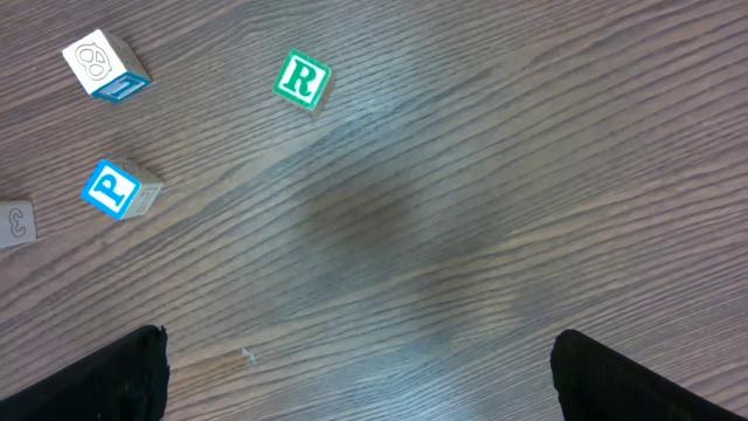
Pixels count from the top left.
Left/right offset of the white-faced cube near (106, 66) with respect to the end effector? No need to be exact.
165 millimeters left.

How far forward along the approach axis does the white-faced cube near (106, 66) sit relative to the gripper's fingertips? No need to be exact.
175 millimeters.

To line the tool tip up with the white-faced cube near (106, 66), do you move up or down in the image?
Up.

